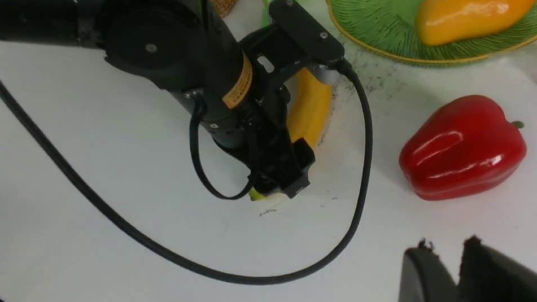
[request] I'm about to grab the pepper at (463, 153). How wide is it? Round it.
[reply] 9 cm
